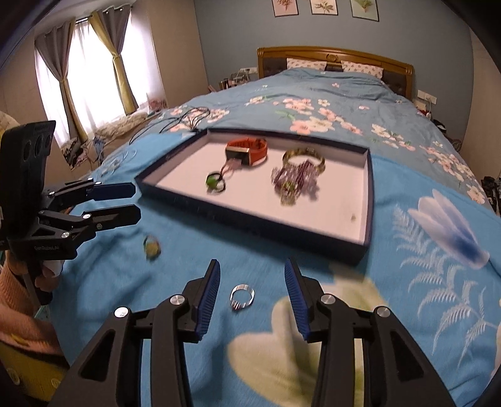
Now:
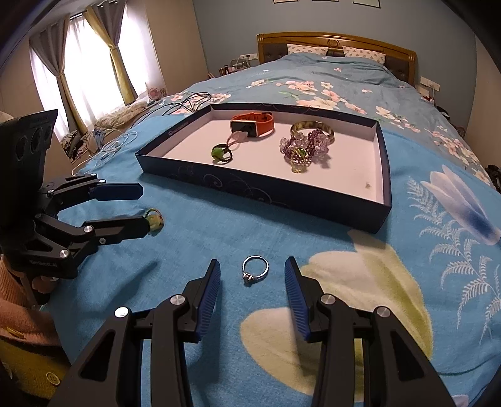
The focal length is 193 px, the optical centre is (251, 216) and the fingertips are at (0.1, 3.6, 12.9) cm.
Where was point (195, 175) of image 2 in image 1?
[190, 205]
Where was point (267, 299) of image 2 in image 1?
[251, 324]
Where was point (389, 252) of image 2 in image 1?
[367, 284]
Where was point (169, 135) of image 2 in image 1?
[166, 159]
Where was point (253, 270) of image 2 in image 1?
[240, 299]
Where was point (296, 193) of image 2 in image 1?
[282, 229]
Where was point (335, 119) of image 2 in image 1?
[327, 147]
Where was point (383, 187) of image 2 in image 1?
[366, 221]
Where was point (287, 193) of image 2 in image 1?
[275, 228]
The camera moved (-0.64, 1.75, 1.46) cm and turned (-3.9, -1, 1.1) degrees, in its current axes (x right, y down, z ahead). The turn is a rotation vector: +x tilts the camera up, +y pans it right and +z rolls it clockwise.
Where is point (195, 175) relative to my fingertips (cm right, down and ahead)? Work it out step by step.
Match in image 1: (190, 205)
Lens distortion: too large to triangulate
Depth: about 18.9 cm
Right of the camera: about -5.7 cm
Down from the camera: about -4.2 cm
From the fingertips = (right, down, depth) - fingertips = (-5.7, -4.2, 18.9) - (0.1, 3.6, 12.9) = (-5.8, -7.8, 6.0) cm
Between the fingers? no
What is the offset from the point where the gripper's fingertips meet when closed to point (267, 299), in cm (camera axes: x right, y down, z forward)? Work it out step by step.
Match in image 1: (251, 324)
Lens distortion: large, but it has little effect on this depth
With the camera's turn undone = (251, 324) rotated by (3.9, 1, -1.1) degrees = (256, 307)
Disparity in x = 256 - 267 = -11 px
Pixels from centre = 256 - 251 = 5 px
Depth = (focal length * move right - pixels from centre * move ahead) / disparity = (193 * (-0.64) - 5 * 1.46) / (-11) = (-123.52 - 7.3) / (-11) = -130.82 / (-11) = 11.9 cm
Right of the camera: about 1.1 cm
Down from the camera: about 5.4 cm
From the fingertips = (right, down, depth) - fingertips = (1.1, 5.4, 11.9) - (0.1, 3.6, 12.9) = (1.0, 1.8, -1.0) cm
Between the fingers? maybe
